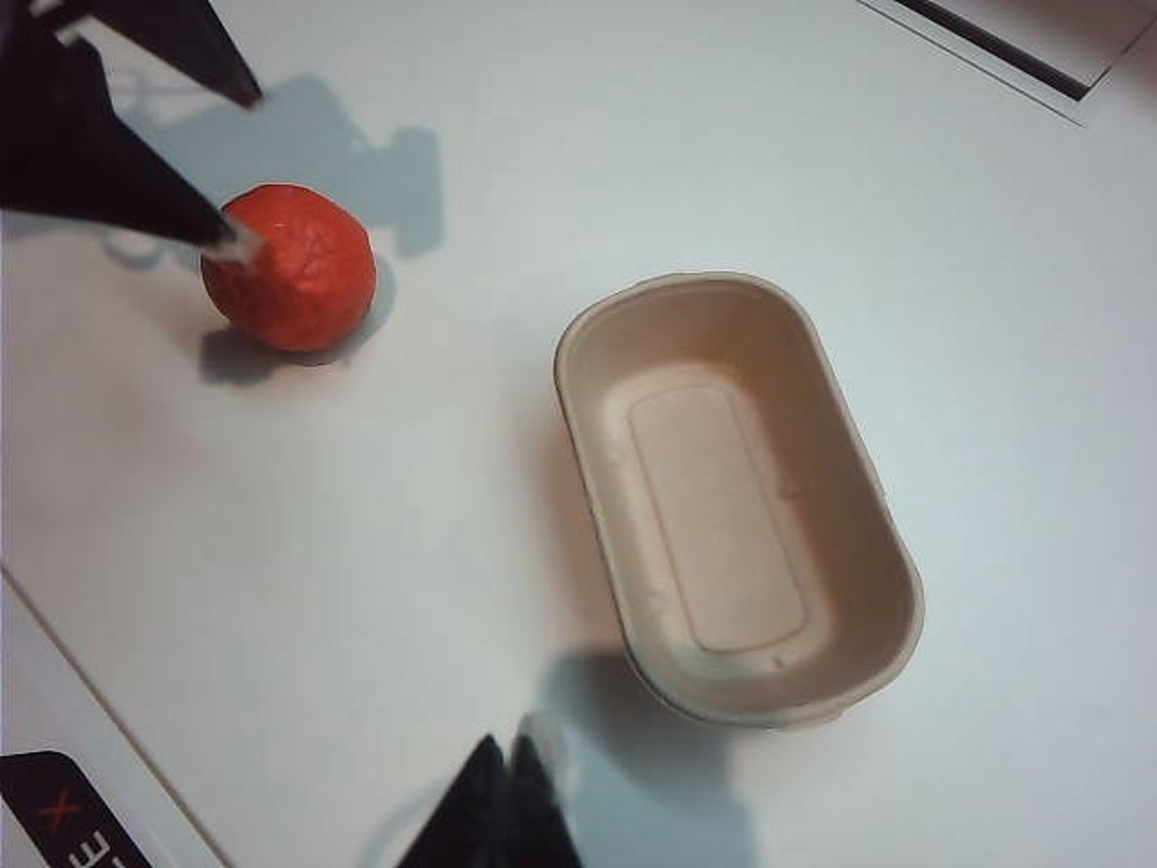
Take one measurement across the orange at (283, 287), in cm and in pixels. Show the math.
Physical size ≈ 7.2 cm
Edge pixels: (259, 341), (324, 196)
Apparent size = √((324 − 259)² + (341 − 196)²) = 159 px
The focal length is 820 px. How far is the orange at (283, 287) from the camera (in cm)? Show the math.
Distance = focal length × physical size ÷ apparent size = 820 × 7.2 ÷ 159 = 37.1 cm
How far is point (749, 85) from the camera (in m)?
0.481
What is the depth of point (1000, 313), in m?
0.412
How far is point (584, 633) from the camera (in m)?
0.350
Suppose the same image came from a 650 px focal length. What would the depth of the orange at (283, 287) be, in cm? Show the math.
Distance = focal length × physical size ÷ apparent size = 650 × 7.2 ÷ 159 = 29.4 cm
